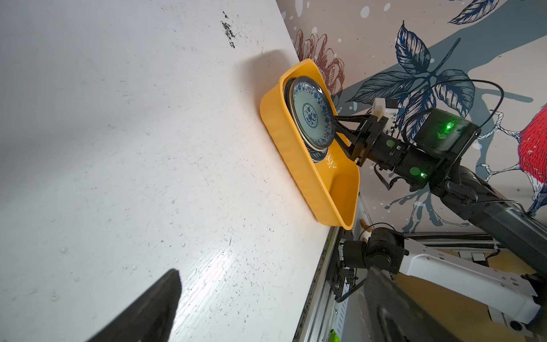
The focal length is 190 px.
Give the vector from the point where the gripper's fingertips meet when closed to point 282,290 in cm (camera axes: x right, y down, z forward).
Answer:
(1.8, 15.1, 24.0)

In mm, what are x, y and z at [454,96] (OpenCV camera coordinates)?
(476, -171, 499)

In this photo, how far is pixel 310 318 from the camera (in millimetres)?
371

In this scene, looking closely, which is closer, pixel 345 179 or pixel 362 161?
pixel 362 161

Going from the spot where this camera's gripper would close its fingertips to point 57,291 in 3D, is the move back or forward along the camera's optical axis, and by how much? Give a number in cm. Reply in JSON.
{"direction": "forward", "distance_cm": 5.4}

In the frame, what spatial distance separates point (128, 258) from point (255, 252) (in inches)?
6.72

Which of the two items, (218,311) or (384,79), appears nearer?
(218,311)

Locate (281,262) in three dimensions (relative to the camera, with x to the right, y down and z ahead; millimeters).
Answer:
(16, 160, 345)

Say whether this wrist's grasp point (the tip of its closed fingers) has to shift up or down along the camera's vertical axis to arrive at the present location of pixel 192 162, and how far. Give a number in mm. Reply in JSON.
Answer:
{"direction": "up", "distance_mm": 57}

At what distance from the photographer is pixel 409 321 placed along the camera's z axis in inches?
2.57

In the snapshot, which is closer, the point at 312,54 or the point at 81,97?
the point at 81,97

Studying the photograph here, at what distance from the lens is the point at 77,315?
152 mm

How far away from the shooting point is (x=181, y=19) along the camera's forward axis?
289 millimetres

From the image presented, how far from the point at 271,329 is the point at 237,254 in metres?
0.129

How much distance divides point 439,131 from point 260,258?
0.348 metres

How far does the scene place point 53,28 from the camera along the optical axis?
178 mm

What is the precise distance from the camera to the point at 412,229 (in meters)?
0.738

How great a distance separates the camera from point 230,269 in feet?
0.870

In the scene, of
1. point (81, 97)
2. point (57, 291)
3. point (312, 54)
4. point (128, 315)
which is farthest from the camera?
point (312, 54)

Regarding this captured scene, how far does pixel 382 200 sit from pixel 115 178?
812mm

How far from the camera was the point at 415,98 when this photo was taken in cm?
54.3

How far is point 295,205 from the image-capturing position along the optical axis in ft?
1.373

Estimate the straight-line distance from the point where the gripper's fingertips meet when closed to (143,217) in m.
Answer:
0.172

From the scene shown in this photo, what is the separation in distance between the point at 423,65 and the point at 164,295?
68.2cm

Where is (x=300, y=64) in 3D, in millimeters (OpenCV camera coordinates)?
(61, -207, 416)

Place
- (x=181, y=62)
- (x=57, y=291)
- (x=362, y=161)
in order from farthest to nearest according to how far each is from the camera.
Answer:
1. (x=362, y=161)
2. (x=181, y=62)
3. (x=57, y=291)

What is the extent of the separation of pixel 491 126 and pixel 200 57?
0.704m
